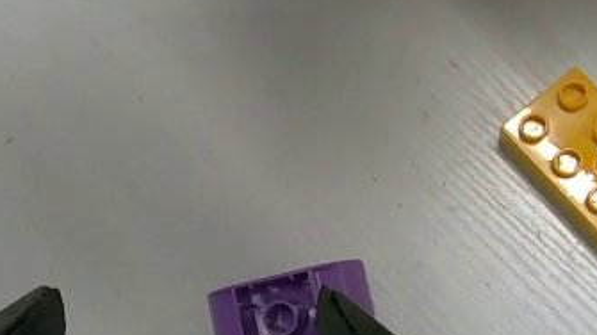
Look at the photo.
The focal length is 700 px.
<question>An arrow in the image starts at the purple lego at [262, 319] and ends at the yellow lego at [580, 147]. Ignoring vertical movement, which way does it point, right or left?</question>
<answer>Right.</answer>
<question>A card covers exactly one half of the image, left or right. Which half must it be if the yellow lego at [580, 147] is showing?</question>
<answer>Left.</answer>
